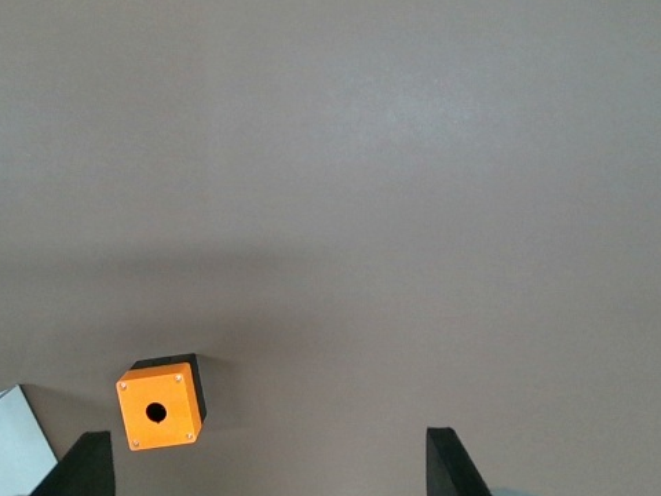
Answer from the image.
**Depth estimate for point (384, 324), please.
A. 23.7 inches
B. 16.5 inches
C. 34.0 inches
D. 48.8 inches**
A

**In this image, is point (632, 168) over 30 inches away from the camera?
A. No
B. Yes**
A

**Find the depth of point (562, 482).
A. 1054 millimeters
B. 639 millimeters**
B

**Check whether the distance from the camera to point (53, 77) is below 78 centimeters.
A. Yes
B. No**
A

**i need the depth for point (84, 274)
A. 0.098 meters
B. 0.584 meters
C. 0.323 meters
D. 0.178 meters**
B

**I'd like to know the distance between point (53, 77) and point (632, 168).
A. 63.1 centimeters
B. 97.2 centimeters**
A

